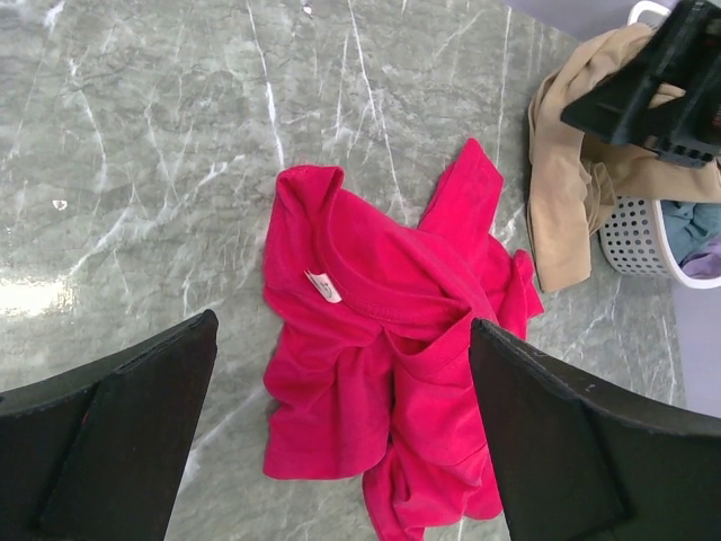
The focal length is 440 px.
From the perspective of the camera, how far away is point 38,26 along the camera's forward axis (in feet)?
0.872

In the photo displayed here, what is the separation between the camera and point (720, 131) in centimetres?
31.5

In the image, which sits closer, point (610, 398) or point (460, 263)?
point (610, 398)

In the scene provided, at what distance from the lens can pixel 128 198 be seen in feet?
0.926

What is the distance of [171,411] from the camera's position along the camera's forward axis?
0.114 meters

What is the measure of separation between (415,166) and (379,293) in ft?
0.527

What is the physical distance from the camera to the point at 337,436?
31.8 centimetres

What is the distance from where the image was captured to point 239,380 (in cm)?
30.8

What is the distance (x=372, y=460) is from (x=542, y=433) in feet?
0.796

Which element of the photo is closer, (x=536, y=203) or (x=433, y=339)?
(x=433, y=339)

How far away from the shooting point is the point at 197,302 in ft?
0.980

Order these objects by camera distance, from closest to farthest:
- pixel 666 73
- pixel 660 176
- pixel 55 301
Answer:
pixel 55 301 → pixel 666 73 → pixel 660 176

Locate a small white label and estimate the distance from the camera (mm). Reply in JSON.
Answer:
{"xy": [323, 286], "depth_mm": 314}

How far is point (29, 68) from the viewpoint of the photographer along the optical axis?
26.1cm

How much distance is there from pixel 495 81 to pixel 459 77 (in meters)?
0.057

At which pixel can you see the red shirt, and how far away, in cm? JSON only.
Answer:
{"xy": [383, 372], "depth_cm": 34.3}

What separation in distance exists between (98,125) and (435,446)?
312mm

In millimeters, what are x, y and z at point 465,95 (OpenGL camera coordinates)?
(113, 189, -466)

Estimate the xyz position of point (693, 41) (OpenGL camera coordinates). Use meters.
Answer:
(0.229, 0.159, -0.299)
